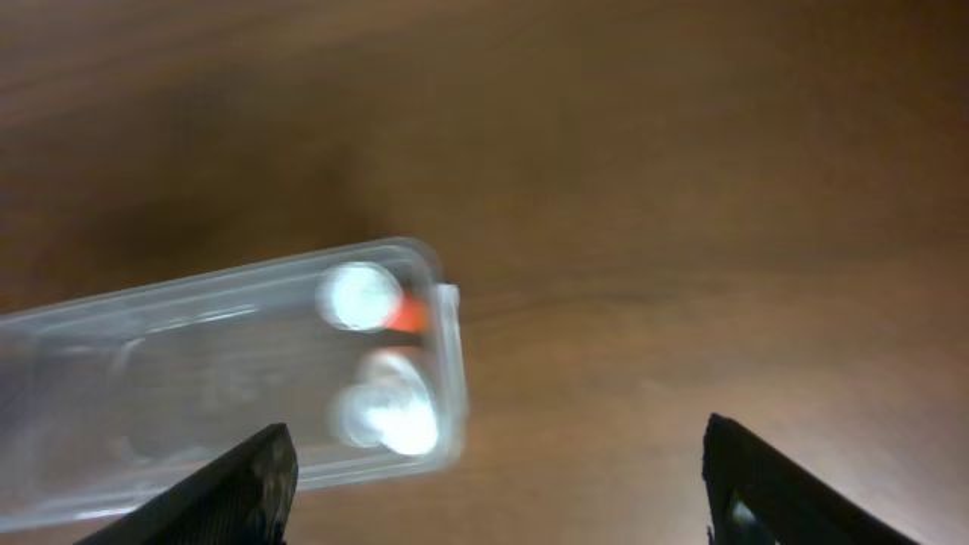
<question>how far are the fingertips from the container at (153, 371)?</question>
<answer>41.6cm</answer>
